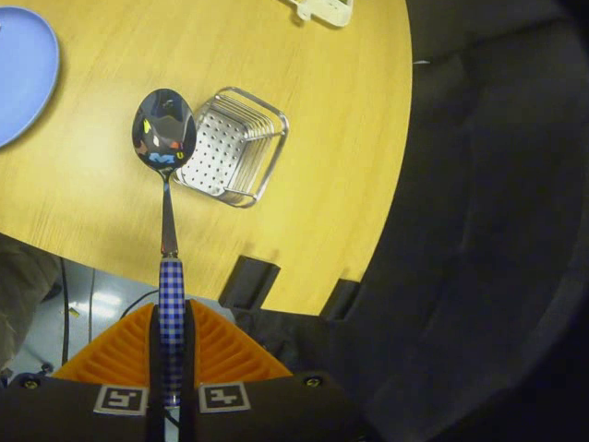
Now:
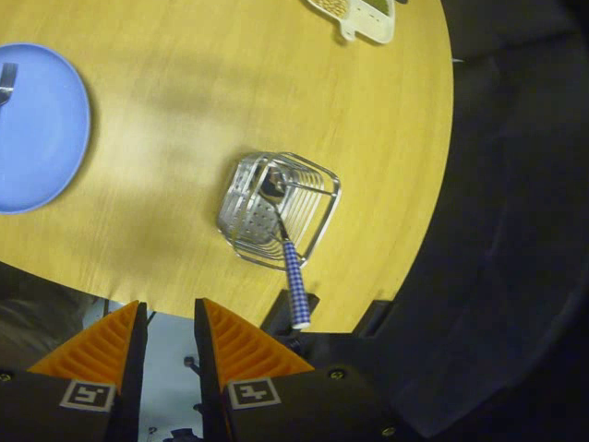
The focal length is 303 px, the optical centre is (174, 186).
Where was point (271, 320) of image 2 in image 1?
[230, 290]
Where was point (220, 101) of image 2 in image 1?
[179, 64]
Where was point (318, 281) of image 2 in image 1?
[278, 250]
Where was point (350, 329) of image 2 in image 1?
[317, 311]
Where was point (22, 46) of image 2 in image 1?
[8, 9]
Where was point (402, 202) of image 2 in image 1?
[362, 173]
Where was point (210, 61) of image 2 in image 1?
[173, 30]
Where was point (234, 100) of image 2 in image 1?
[192, 63]
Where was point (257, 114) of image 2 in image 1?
[213, 77]
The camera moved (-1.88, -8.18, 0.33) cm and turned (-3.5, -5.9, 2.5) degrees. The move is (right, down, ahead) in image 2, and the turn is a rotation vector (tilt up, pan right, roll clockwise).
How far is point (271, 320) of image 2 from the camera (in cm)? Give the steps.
Match in image 1: (230, 290)
Lens distortion: too large to triangulate
Depth by eye ≈ 34.6 cm
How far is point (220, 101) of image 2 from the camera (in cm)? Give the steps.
Match in image 1: (179, 64)
Lens distortion: too large to triangulate
Depth by eye ≈ 32.0 cm
